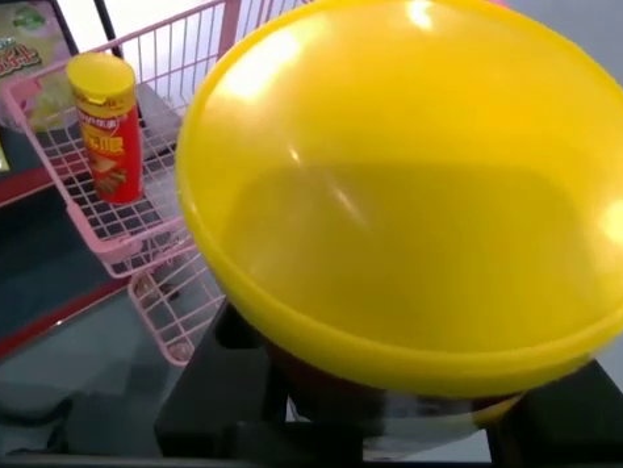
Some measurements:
What's the minimum gripper opening that fits around the can at 100,74, in cm?
7.0 cm
Depth to the can at 100,74, please. Answer in cm.
47.9 cm
